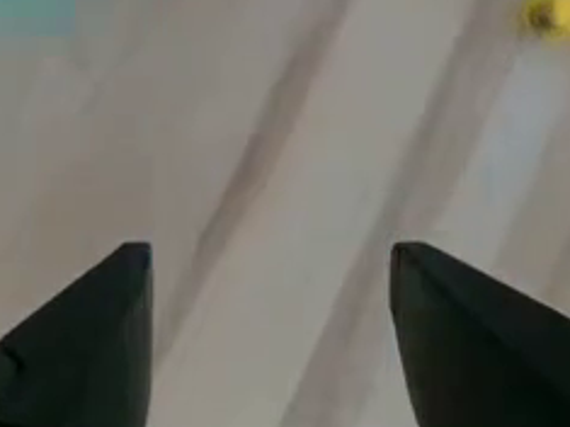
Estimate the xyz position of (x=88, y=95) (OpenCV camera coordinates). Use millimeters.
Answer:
(-54, -32, 210)

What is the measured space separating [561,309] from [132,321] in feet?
0.74

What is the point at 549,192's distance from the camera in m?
0.27

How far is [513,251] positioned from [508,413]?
0.649ft

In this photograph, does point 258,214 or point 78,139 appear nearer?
point 78,139

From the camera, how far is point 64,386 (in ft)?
0.22

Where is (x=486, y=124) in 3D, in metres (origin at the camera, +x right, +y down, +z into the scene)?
(0.064, -0.029, 0.261)

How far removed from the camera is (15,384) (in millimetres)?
66

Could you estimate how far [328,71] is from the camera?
0.779 feet

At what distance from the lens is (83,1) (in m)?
0.21

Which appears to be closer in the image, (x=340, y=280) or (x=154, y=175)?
(x=154, y=175)

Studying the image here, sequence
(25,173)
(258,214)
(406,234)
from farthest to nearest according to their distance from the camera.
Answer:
1. (406,234)
2. (258,214)
3. (25,173)

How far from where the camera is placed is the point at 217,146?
8.89 inches

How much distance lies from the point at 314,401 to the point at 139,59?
115 millimetres

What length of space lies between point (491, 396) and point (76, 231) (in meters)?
0.15

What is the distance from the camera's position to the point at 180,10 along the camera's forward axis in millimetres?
217

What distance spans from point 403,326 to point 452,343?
0.02 metres

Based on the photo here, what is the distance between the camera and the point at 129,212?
21.7cm

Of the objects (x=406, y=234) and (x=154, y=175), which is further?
(x=406, y=234)

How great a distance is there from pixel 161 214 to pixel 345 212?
5.8 cm

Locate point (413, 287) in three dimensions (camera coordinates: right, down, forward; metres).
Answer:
(0.015, 0.009, 0.100)

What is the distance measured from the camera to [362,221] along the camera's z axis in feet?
0.81

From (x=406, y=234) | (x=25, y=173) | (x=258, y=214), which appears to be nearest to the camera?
(x=25, y=173)
